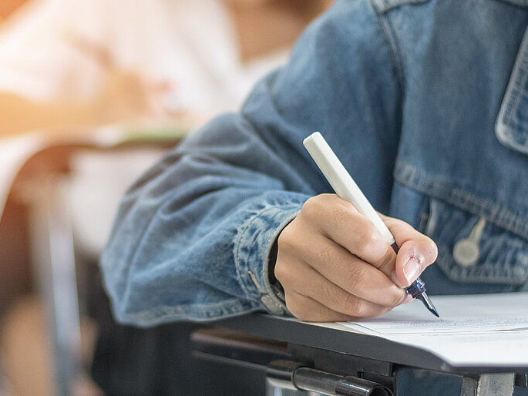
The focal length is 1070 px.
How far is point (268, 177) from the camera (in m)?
0.75
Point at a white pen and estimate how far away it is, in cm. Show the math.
Position in the image: (358, 201)
Opposite edges: (310, 135), (438, 317)
Size in pixels = sqrt((438 - 310)^2 + (317 - 135)^2) = 223 px
Physical size: about 11.8 cm
Distance from the camera = focal length * physical size / size in pixels = 1070 * 11.8 / 223 = 56.6 cm
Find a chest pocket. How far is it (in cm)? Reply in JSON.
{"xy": [475, 234], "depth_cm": 74.8}
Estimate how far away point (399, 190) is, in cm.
77.4
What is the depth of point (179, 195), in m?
0.73
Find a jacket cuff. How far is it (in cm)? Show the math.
Position in the image: (260, 253)
Opposite edges: (257, 300), (267, 206)
Size in pixels = sqrt((267 - 257)^2 + (300 - 206)^2) = 95 px
Physical size: about 5.6 cm
Distance from the camera = focal length * physical size / size in pixels = 1070 * 5.6 / 95 = 63.1 cm
